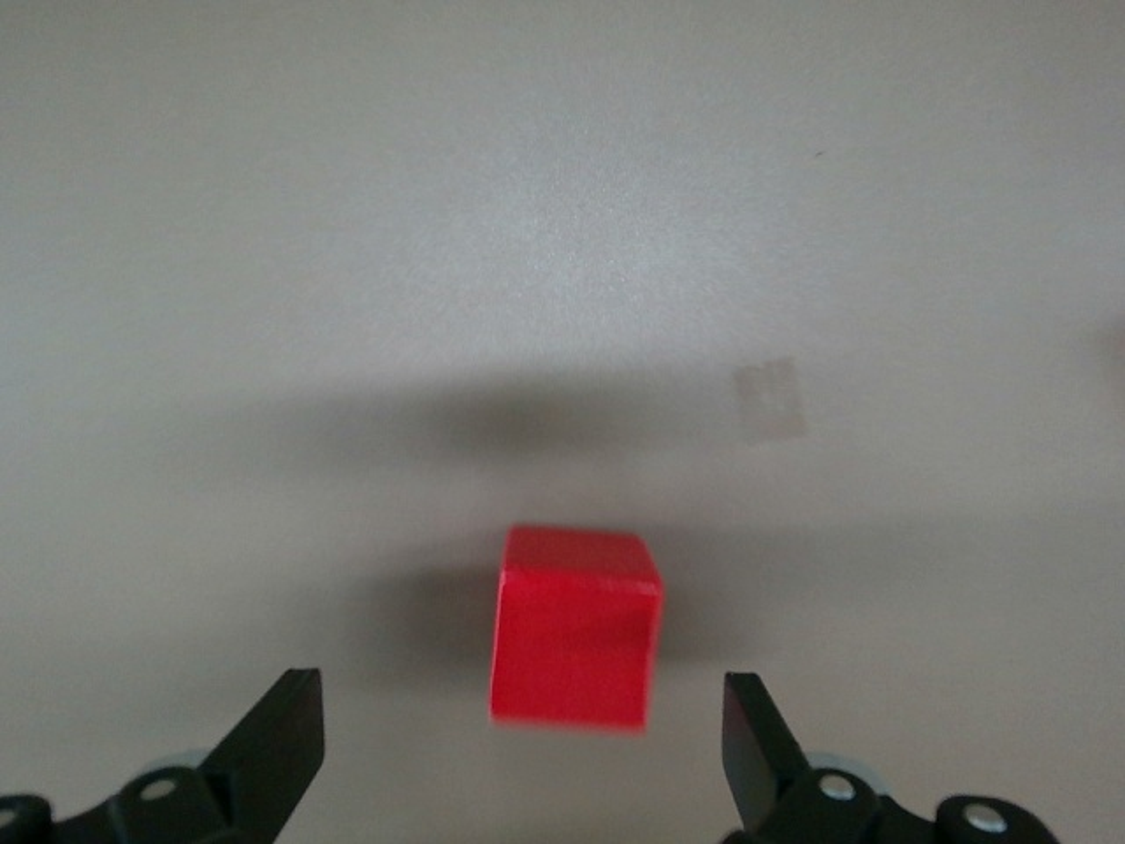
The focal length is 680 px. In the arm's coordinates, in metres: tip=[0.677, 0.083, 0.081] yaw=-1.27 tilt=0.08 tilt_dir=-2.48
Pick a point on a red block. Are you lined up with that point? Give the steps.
Red block: pixel (580, 589)
Going straight down, the gripper lands at: (529, 618)
Offset right in the image ≈ 0.015 m
Offset up in the image ≈ 0.009 m
Image right, in the arm's axes = (cos(yaw), sin(yaw)) = (cos(-1.27), sin(-1.27)) = (0.296, -0.955)
Image up, in the arm's axes = (-sin(yaw), cos(yaw)) = (0.955, 0.296)
Move = offset right × image right + offset up × image up = 0.015 × (0.296, -0.955) + 0.009 × (0.955, 0.296) = (0.013, -0.012) m
Goal = tip + move = (0.677, 0.083) + (0.013, -0.012) = (0.690, 0.071) m
Distance to move = √(0.013² + (-0.012)²) = 0.018 m
Lined up (within 0.02 m)? 0.018 < 0.02, so yes
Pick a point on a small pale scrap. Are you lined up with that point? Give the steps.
Small pale scrap: pixel (767, 391)
Going straight down, the gripper lands at: (529, 618)
Offset right in the image ≈ 0.088 m
Offset up in the image ≈ 0.060 m
Image right, in the arm's axes = (cos(yaw), sin(yaw)) = (cos(-1.27), sin(-1.27)) = (0.296, -0.955)
Image up, in the arm's axes = (-sin(yaw), cos(yaw)) = (0.955, 0.296)
Move = offset right × image right + offset up × image up = 0.088 × (0.296, -0.955) + 0.060 × (0.955, 0.296) = (0.083, -0.066) m
Goal = tip + move = (0.677, 0.083) + (0.083, -0.066) = (0.760, 0.017) m
Distance to move = √(0.083² + (-0.066)²) = 0.106 m
Lined up (within 0.02 m)? 0.106 ≥ 0.02, so no
